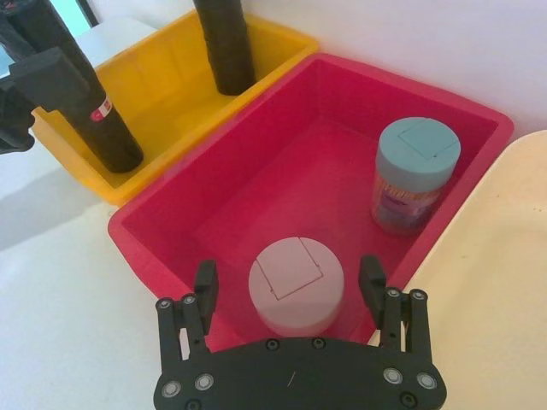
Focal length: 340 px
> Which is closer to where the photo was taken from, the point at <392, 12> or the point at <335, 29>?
point at <392, 12>
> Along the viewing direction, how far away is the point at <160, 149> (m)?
0.361
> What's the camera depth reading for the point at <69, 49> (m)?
0.239
